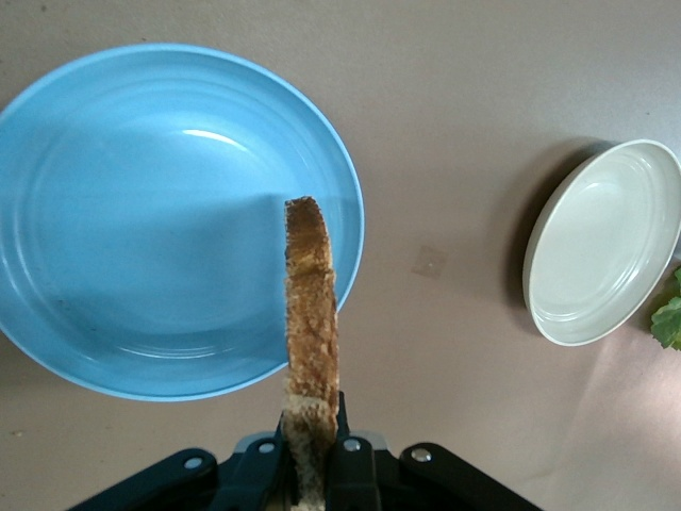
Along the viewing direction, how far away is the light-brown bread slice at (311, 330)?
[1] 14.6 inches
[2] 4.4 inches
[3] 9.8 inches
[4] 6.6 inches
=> 2
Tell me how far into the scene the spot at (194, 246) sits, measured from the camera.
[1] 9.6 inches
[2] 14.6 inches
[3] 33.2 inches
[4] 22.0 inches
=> 1
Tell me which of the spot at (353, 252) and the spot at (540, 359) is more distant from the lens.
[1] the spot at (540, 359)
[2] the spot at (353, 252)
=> 1
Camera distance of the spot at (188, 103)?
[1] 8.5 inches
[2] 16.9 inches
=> 1
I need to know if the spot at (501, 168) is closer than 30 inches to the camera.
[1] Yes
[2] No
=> 1
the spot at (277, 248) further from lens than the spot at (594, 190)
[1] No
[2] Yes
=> 1
